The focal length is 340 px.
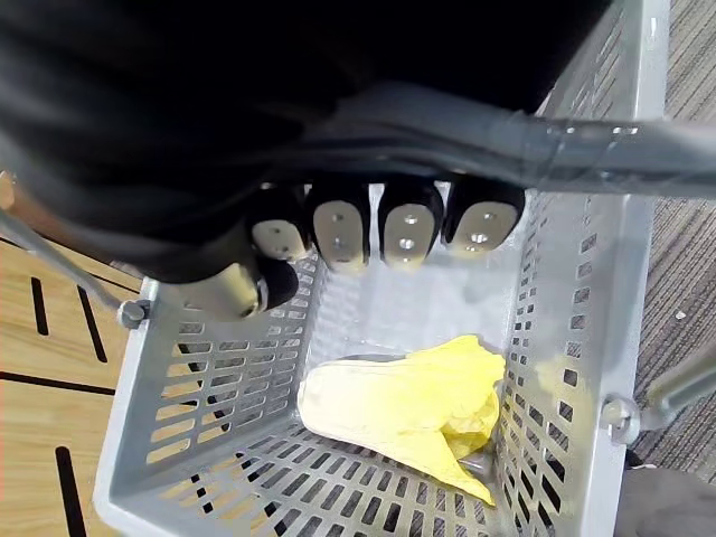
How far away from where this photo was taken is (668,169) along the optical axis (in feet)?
0.182

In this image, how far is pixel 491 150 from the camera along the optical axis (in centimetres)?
5.9

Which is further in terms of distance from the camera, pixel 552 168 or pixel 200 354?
pixel 200 354

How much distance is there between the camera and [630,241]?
0.125 metres

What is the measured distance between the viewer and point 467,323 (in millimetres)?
310

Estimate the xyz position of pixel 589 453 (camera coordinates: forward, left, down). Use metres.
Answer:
(0.127, -0.090, 0.065)

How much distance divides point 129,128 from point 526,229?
1.035 feet

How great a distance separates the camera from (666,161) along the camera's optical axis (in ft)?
0.180

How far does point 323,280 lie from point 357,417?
14.1cm

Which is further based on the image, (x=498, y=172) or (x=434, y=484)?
(x=434, y=484)

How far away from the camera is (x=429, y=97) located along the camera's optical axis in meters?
0.055

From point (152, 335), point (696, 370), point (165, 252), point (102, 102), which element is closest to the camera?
point (102, 102)

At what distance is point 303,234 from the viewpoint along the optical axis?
3.25 inches

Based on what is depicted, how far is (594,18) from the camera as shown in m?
0.047

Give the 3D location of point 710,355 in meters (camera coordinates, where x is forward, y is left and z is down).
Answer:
(0.094, -0.103, 0.021)

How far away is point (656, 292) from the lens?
644 millimetres

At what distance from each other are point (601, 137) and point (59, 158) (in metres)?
0.085

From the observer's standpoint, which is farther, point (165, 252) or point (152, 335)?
point (152, 335)

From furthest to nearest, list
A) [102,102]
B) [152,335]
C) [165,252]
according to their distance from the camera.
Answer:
[152,335] > [165,252] > [102,102]

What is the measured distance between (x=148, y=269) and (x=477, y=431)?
0.291 meters

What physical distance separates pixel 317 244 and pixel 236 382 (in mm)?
219

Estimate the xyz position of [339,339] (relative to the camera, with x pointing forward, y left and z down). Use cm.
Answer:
(35.2, 1.0, 6.0)

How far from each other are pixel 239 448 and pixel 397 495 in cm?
12.5
